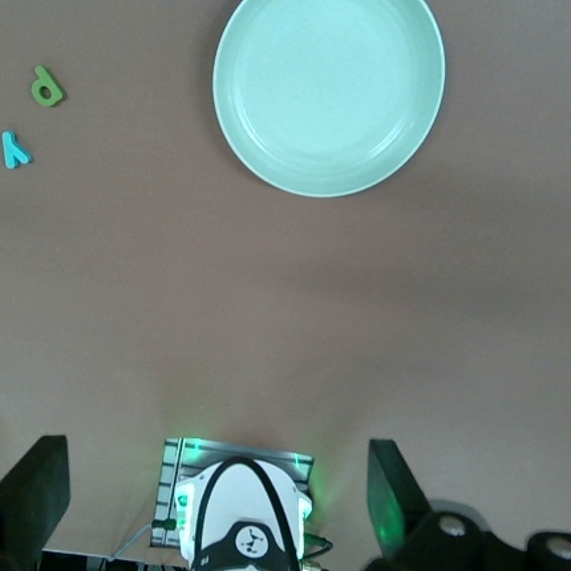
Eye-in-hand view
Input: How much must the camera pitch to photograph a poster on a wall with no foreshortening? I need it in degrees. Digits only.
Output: 60
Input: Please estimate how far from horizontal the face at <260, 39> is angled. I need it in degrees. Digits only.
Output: 14
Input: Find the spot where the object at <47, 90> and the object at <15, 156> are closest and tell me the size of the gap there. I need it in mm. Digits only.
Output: 41
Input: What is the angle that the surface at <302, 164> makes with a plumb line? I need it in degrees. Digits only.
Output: 75
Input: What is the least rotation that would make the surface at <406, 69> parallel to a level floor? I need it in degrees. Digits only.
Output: 12
